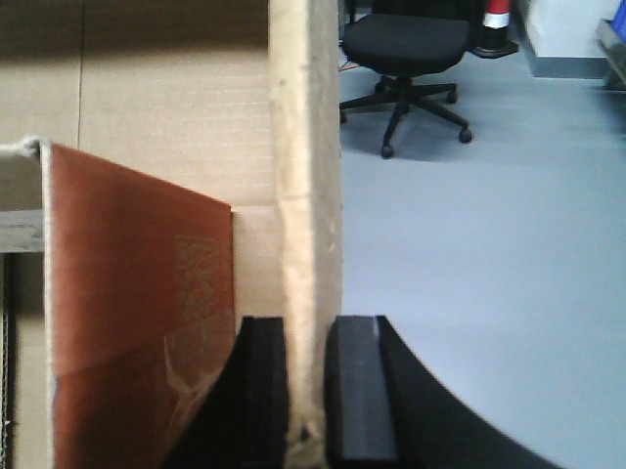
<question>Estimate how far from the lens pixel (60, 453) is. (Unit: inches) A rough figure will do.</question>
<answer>It's about 5 in away.</answer>
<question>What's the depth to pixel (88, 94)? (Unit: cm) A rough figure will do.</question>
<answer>Pixel (88, 94) sits about 29 cm away.</answer>
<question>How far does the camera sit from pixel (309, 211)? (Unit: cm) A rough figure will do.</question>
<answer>Its depth is about 11 cm.</answer>
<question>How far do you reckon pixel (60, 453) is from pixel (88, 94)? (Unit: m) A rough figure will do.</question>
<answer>It's about 0.22 m.</answer>
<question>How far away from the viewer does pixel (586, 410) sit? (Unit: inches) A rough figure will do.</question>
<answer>It's roughly 45 in from the lens.</answer>
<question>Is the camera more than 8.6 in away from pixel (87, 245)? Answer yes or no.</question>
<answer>No</answer>
